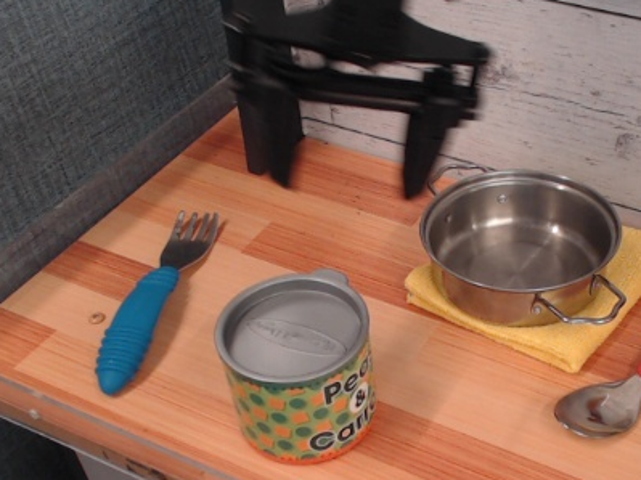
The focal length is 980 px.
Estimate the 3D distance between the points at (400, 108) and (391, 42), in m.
0.033
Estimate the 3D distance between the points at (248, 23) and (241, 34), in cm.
0.7
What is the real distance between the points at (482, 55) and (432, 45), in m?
0.020
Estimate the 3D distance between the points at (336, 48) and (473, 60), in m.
0.054
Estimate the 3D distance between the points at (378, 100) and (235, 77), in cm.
5.7
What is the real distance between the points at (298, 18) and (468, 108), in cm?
7.6
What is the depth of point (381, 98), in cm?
39.5
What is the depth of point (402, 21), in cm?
39.6
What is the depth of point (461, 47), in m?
0.389
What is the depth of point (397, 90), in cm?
39.3
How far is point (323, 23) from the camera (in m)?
0.365
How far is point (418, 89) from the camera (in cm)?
39.5
